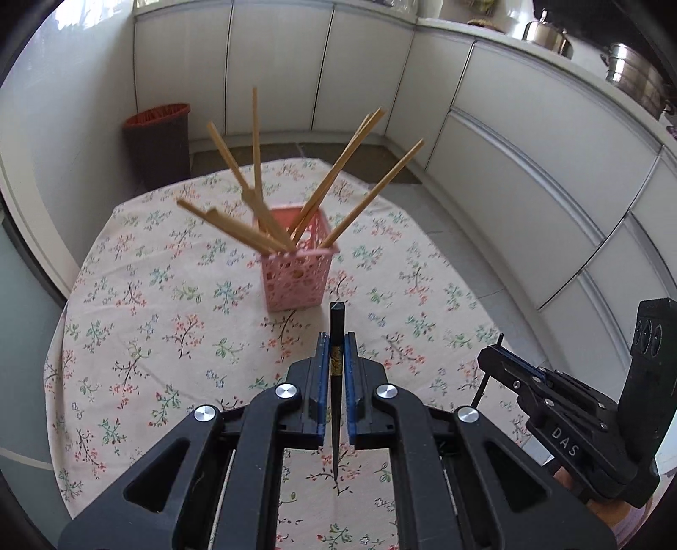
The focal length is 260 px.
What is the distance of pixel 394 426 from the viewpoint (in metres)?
0.065

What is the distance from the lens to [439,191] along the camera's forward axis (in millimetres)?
1005

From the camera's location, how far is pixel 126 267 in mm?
290

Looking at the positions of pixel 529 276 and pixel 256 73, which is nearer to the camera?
pixel 529 276

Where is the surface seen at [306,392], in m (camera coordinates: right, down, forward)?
(-0.010, 0.037, 0.078)

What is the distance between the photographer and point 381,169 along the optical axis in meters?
1.114

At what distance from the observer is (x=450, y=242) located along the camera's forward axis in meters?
0.878

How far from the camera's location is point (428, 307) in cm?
34.4

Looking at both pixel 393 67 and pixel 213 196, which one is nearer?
pixel 213 196

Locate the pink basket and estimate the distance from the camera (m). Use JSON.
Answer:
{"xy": [297, 275], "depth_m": 0.254}

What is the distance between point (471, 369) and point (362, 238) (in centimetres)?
25.3

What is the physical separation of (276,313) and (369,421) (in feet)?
0.813

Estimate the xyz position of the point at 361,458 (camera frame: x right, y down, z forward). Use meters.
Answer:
(0.022, 0.179, 0.212)

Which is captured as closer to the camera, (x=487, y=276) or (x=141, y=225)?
(x=141, y=225)

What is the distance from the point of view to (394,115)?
110.7 cm

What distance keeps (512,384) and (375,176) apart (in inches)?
41.78

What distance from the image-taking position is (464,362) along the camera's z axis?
29.8 centimetres

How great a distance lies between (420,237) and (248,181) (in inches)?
12.75
